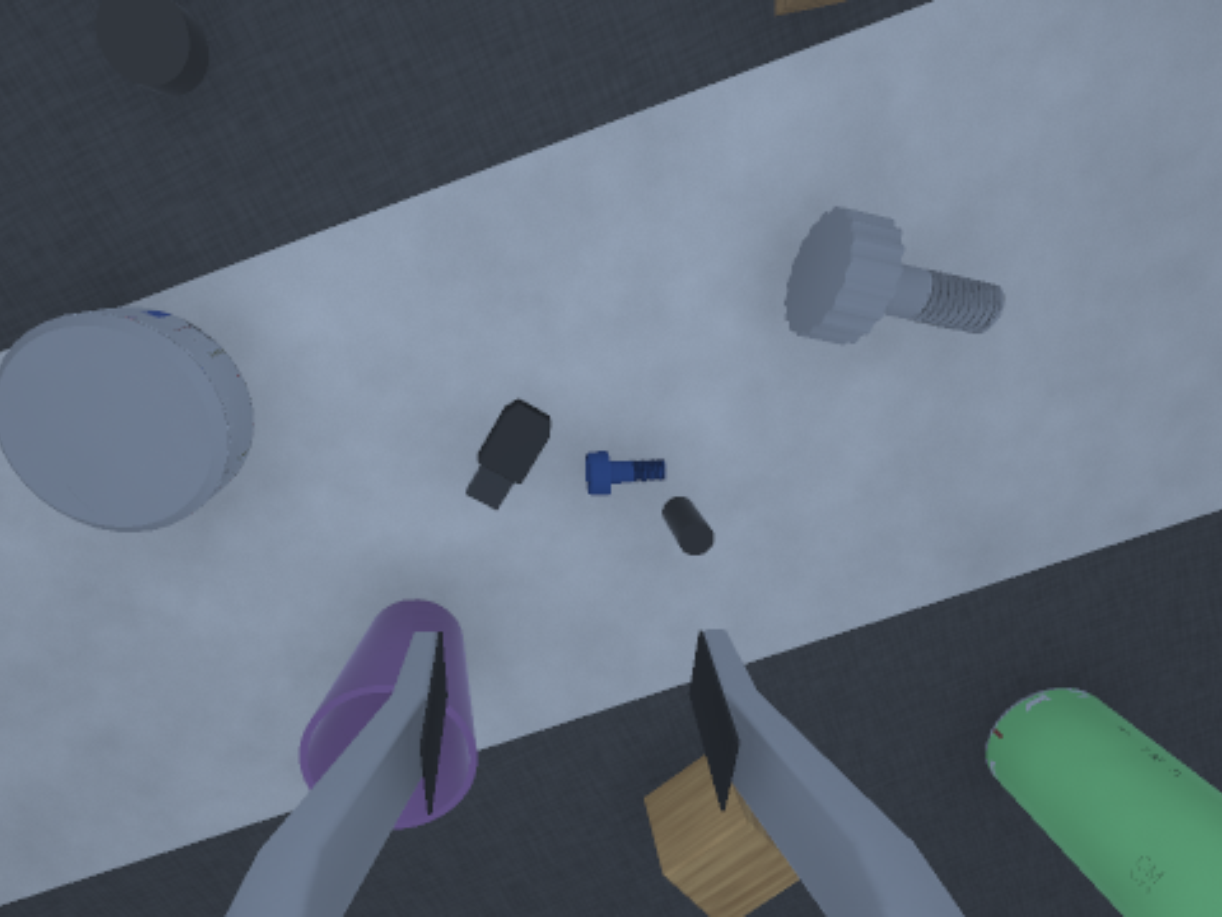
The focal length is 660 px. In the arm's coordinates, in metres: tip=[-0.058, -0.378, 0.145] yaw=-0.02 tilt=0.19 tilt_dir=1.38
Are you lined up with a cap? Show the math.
Cap: at (688, 526)
Where the gripper would land: (540, 474)
Gap right in the picture ≈ 0.059 m
Gap up in the picture ≈ -0.013 m
Picture right, in the arm's axes = (cos(yaw), sin(yaw)) = (cos(-0.02), sin(-0.02)) = (1.000, -0.020)
Picture up, in the arm's axes = (-sin(yaw), cos(yaw)) = (0.020, 1.000)
Move = gap right · picture right + gap up · picture up = 0.059 · (1.000, -0.020) + (-0.013) · (0.020, 1.000) = (0.059, -0.014) m
Goal = tip + move = (-0.058, -0.378) + (0.059, -0.014) = (0.001, -0.392) m
Distance to move = √(0.059² + (-0.014)²) = 0.061 m
Lined up (within 0.02 m)? 0.061 ≥ 0.02, so no
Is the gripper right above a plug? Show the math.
Plug: at (507, 452)
Where the gripper would land: (540, 474)
Gap right in the picture ≈ -0.014 m
Gap up in the picture ≈ 0.015 m
Picture right, in the arm's axes = (cos(yaw), sin(yaw)) = (cos(-0.02), sin(-0.02)) = (1.000, -0.020)
Picture up, in the arm's axes = (-sin(yaw), cos(yaw)) = (0.020, 1.000)
Move = gap right · picture right + gap up · picture up = -0.014 · (1.000, -0.020) + 0.015 · (0.020, 1.000) = (-0.014, 0.015) m
Goal = tip + move = (-0.058, -0.378) + (-0.014, 0.015) = (-0.072, -0.363) m
Distance to move = √((-0.014)² + 0.015²) = 0.021 m
Lined up (within 0.02 m)? 0.021 ≥ 0.02, so no
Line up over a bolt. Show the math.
Bolt: at (619, 472)
Where the gripper would land: (540, 474)
Gap right in the picture ≈ 0.033 m
Gap up in the picture ≈ 0.005 m
Picture right, in the arm's axes = (cos(yaw), sin(yaw)) = (cos(-0.02), sin(-0.02)) = (1.000, -0.020)
Picture up, in the arm's axes = (-sin(yaw), cos(yaw)) = (0.020, 1.000)
Move = gap right · picture right + gap up · picture up = 0.033 · (1.000, -0.020) + 0.005 · (0.020, 1.000) = (0.033, 0.004) m
Goal = tip + move = (-0.058, -0.378) + (0.033, 0.004) = (-0.025, -0.374) m
Distance to move = √(0.033² + 0.004²) = 0.033 m
Lined up before the move (within 0.02 m)? 0.033 ≥ 0.02, so no
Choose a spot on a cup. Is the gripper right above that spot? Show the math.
Cup: at (380, 676)
Where the gripper would land: (540, 474)
Gap right in the picture ≈ -0.062 m
Gap up in the picture ≈ -0.052 m
Picture right, in the arm's axes = (cos(yaw), sin(yaw)) = (cos(-0.02), sin(-0.02)) = (1.000, -0.020)
Picture up, in the arm's axes = (-sin(yaw), cos(yaw)) = (0.020, 1.000)
Move = gap right · picture right + gap up · picture up = -0.062 · (1.000, -0.020) + (-0.052) · (0.020, 1.000) = (-0.063, -0.051) m
Goal = tip + move = (-0.058, -0.378) + (-0.063, -0.051) = (-0.121, -0.429) m
Distance to move = √((-0.063)² + (-0.051)²) = 0.081 m
Lined up (within 0.02 m)? 0.081 ≥ 0.02, so no
